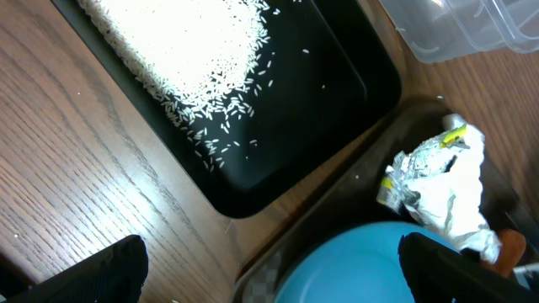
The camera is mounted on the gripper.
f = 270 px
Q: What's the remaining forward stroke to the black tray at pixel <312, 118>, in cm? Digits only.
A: 17.3
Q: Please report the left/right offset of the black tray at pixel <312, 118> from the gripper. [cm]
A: 3.8 to the right
